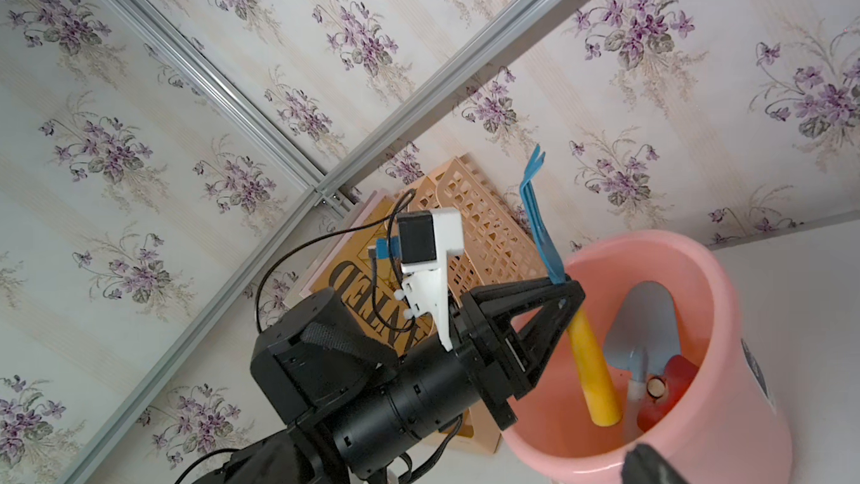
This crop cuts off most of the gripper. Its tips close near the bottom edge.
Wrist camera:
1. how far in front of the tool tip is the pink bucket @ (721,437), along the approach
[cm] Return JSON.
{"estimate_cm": 13.5}
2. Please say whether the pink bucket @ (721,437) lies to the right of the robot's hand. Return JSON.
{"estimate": true}
